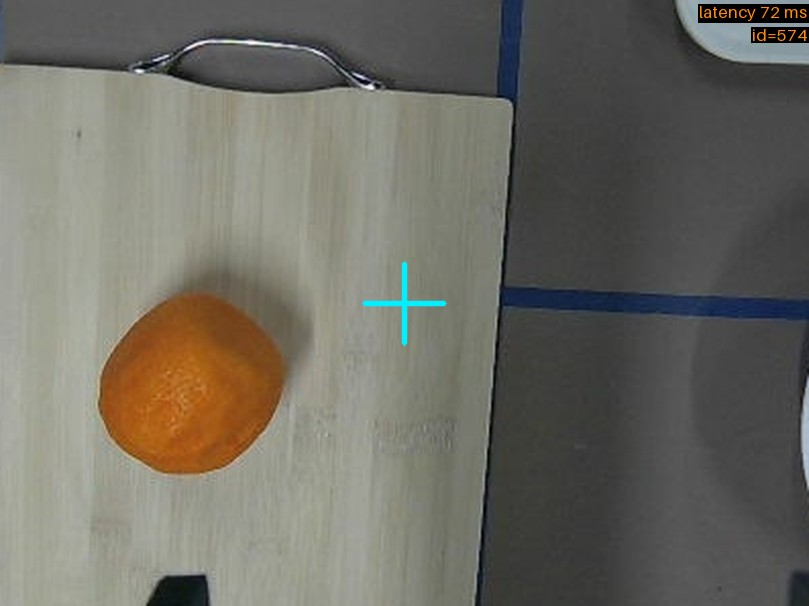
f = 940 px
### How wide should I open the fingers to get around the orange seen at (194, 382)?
7.1 centimetres

